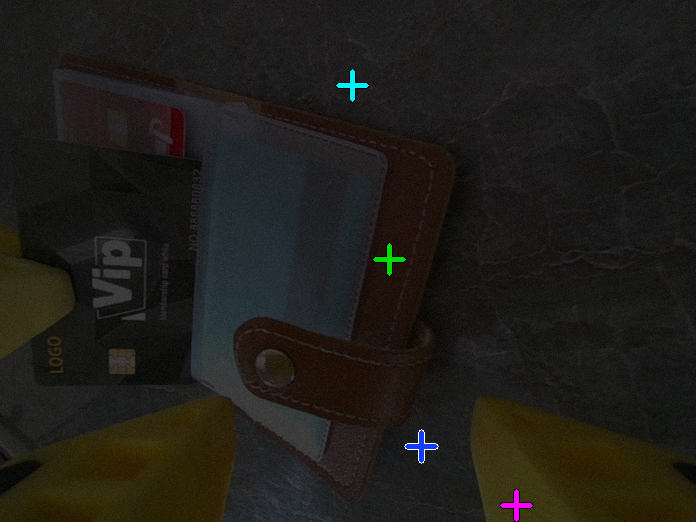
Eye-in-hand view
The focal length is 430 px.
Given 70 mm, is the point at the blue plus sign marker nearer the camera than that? no
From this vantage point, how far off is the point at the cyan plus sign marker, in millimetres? 107
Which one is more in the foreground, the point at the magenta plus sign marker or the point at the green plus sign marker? point at the magenta plus sign marker
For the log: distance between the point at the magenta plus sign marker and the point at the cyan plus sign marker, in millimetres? 96
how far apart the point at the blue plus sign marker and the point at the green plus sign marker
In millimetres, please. 59
